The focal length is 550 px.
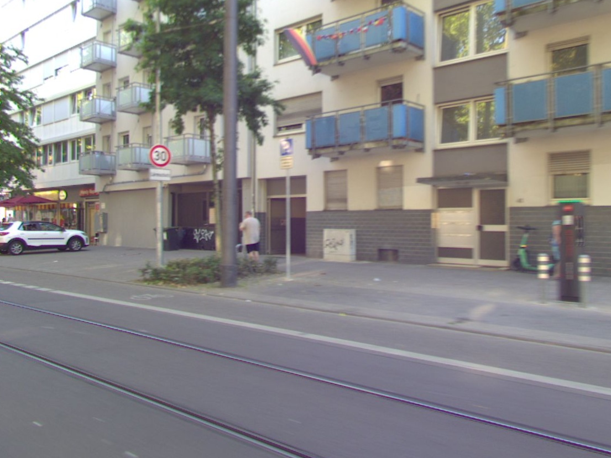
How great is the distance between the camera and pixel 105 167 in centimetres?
2838

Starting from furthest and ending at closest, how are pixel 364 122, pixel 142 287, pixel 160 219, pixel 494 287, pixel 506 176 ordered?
pixel 160 219 → pixel 364 122 → pixel 506 176 → pixel 142 287 → pixel 494 287

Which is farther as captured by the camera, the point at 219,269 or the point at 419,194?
the point at 419,194

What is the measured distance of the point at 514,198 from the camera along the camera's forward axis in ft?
48.5

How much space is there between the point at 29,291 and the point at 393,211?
10.4m

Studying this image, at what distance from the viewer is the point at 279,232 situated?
73.6 feet

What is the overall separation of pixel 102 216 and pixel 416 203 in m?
19.3

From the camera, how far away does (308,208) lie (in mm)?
19758

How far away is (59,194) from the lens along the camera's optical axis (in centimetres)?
3569

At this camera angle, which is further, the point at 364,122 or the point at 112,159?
the point at 112,159

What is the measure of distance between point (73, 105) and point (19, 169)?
4.98 meters

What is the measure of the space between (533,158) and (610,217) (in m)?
2.37

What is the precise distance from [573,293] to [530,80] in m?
5.62

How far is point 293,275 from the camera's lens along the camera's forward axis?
48.9 ft

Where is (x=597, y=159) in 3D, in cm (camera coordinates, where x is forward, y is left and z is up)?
(1344, -714, 165)

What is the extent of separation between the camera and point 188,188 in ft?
88.4

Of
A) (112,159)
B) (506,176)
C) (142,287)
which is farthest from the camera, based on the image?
(112,159)

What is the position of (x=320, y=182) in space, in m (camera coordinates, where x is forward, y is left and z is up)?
(19.39, -0.52, 1.59)

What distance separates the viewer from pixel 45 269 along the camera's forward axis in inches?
720

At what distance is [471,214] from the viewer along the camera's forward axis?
52.0 ft

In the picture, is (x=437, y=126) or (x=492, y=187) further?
(x=437, y=126)

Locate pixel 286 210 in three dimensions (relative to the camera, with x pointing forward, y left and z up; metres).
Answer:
(22.79, 0.80, 0.75)

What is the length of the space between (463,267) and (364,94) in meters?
6.44
